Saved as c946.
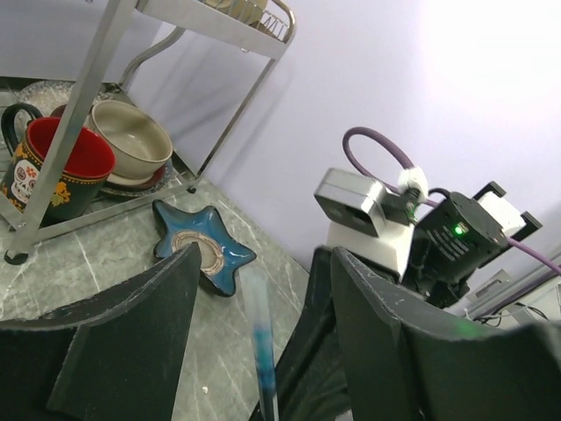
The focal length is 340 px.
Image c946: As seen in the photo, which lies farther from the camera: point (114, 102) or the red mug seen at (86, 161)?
Point (114, 102)
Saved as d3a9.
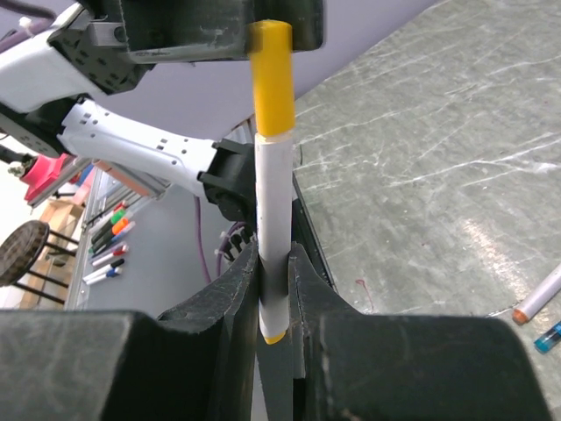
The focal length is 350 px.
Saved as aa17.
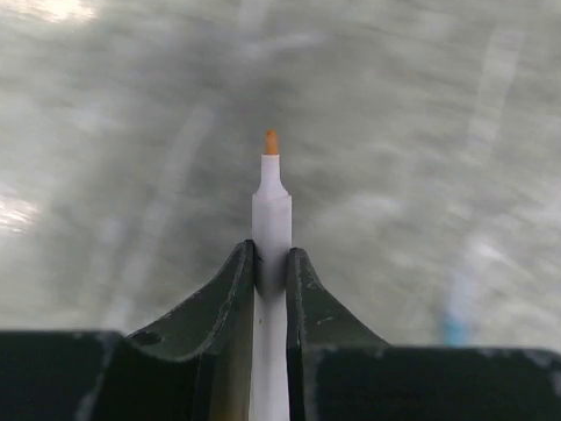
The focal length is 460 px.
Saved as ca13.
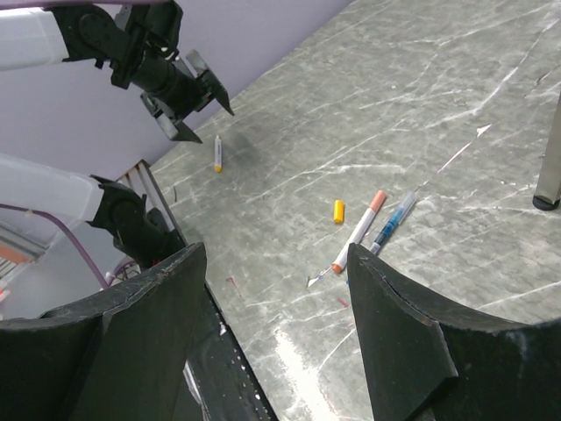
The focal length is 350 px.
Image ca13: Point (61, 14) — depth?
380mm
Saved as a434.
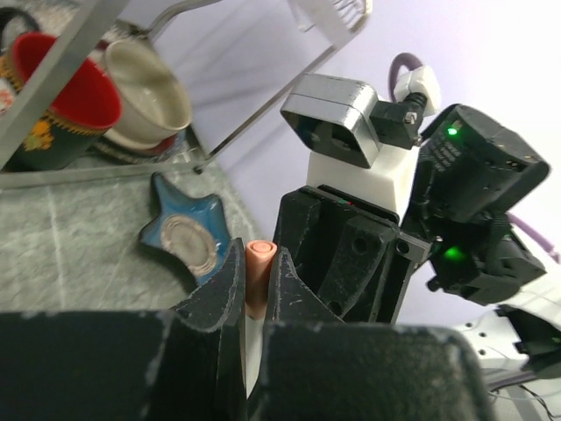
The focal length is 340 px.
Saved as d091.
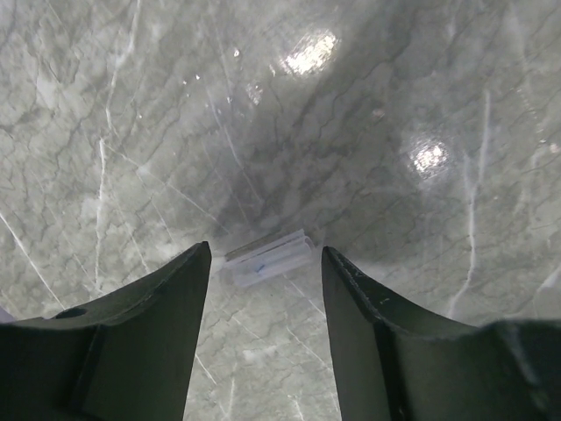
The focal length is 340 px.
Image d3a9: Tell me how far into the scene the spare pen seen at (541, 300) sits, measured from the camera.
301mm
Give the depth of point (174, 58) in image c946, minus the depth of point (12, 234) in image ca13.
142mm
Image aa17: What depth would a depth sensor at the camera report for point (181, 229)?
167mm
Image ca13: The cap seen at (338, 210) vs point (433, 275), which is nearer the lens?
Point (433, 275)
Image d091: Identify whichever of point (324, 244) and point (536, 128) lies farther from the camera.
Point (324, 244)
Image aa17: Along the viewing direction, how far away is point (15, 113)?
138mm
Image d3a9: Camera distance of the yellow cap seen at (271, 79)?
98mm
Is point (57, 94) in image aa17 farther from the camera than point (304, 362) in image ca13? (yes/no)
No
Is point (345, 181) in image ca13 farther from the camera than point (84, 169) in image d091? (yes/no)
Yes
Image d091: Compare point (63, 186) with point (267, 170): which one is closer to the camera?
Point (267, 170)
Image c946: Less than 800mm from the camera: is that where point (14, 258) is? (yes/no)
Yes
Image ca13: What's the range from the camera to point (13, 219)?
709mm
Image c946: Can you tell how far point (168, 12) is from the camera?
323mm
